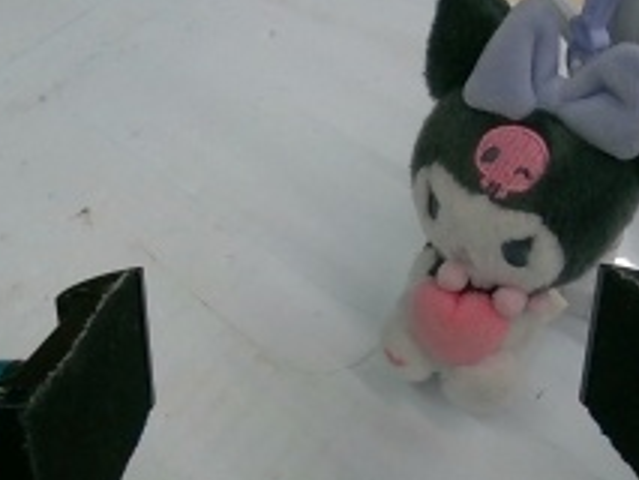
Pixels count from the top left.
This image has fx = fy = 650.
Prompt: Work out how far the spot at pixel (577,286) is from the camera's viewpoint. Answer in a sentence.
Response: Looking through the camera, the spot at pixel (577,286) is about 0.234 m away.

Prompt: What is the distance between the camera and the plush toy at (538,211)? Answer in a sentence.
Response: From the viewpoint of this photo, the plush toy at (538,211) is 0.169 m away.

Prompt: Which one is closer up, the spot at pixel (220,223) or the spot at pixel (478,58)? Answer in a sentence.
Response: Between the spot at pixel (220,223) and the spot at pixel (478,58), the one more in the foreground is the spot at pixel (478,58).

